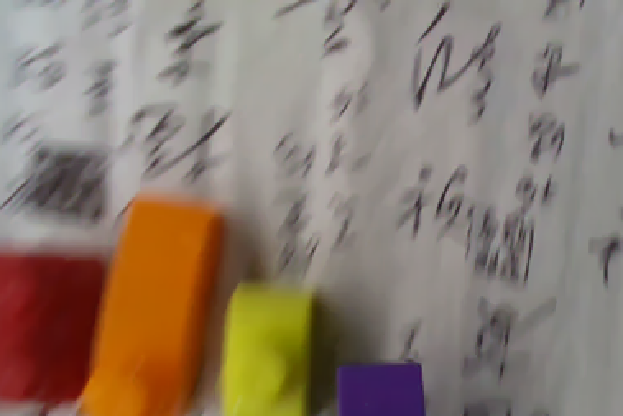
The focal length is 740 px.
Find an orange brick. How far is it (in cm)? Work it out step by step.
Pixel: (163, 270)
Endpoints: (103, 306), (204, 327)
Size in the image = sqrt((204 - 103)^2 + (327 - 306)^2) = 103 px
Actual size ≈ 3.8 cm
Distance = focal length * actual size / size in the image = 740 * 3.8 / 103 = 27.3 cm
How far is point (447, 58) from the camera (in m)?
0.313
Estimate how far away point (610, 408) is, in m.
0.326
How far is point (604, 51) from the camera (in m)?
0.316
